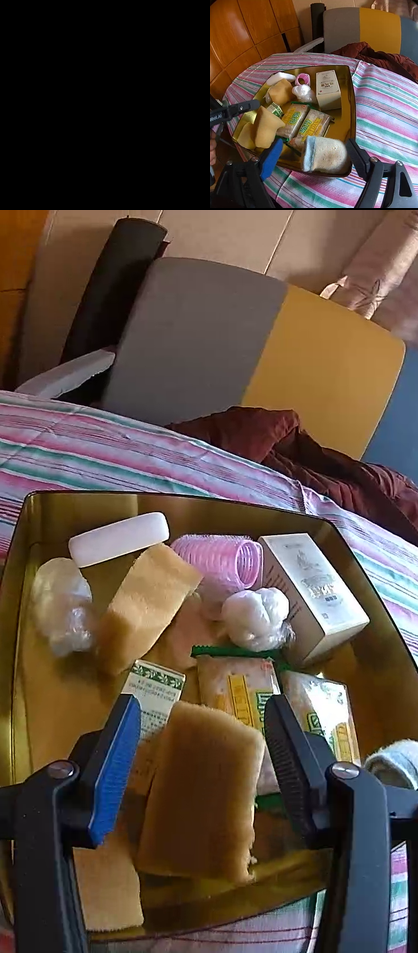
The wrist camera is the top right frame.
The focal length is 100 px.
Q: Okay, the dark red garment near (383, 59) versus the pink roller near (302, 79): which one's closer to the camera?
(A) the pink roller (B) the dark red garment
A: (A) the pink roller
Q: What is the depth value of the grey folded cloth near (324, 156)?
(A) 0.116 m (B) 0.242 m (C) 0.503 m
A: (A) 0.116 m
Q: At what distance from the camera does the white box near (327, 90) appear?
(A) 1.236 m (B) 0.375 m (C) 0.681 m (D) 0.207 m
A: (D) 0.207 m
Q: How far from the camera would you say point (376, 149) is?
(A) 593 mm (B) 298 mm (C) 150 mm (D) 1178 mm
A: (C) 150 mm
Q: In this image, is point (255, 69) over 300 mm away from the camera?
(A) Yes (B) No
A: (A) Yes
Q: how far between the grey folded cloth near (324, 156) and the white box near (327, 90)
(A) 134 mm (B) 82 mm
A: (A) 134 mm
